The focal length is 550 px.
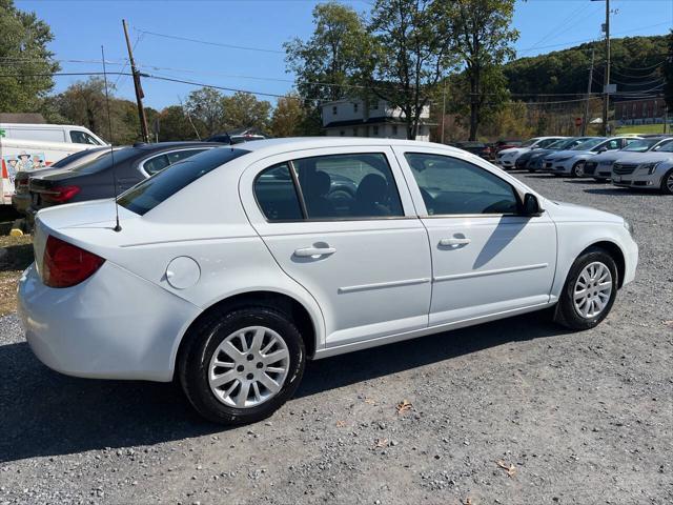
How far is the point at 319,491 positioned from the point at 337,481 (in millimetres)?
119

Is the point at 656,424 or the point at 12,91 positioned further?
the point at 12,91

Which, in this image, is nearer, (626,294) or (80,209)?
(80,209)

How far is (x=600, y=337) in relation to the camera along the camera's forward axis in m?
4.61

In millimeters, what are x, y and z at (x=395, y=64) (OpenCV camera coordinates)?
(5187, -16386, 47688)

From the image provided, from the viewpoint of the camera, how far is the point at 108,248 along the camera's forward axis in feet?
9.42

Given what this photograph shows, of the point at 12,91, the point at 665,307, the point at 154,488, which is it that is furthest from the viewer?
the point at 12,91

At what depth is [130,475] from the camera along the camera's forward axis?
279 centimetres

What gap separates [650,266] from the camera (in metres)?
6.86

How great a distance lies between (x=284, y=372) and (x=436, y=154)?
6.32 feet

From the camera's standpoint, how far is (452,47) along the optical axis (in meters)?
46.3

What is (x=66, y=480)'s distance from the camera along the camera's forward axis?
273 cm

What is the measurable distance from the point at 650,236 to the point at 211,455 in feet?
27.0

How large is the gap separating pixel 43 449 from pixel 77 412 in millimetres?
402

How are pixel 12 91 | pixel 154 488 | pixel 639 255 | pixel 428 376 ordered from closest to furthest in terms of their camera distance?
pixel 154 488, pixel 428 376, pixel 639 255, pixel 12 91

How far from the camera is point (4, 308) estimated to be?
5.41m

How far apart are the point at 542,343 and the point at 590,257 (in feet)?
2.82

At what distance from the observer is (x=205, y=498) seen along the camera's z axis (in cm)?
261

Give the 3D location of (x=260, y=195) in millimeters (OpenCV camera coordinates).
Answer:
(-463, -348, 3318)

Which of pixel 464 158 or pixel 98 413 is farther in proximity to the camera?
pixel 464 158

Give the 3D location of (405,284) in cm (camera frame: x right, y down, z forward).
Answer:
(46, 22, 367)

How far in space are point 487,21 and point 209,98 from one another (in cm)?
4397

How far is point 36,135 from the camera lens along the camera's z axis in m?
16.9
